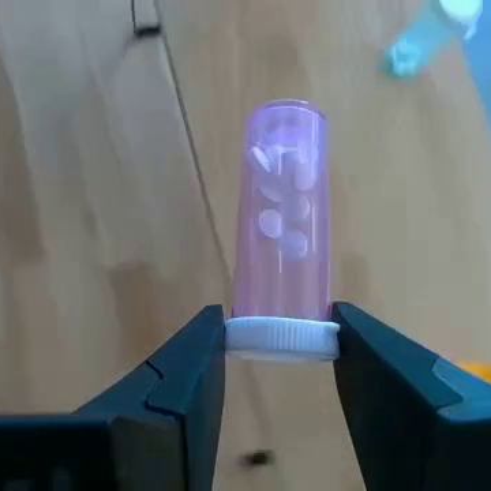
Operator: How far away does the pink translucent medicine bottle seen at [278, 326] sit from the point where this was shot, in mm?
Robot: 93
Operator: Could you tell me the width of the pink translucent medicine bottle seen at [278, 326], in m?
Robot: 0.023
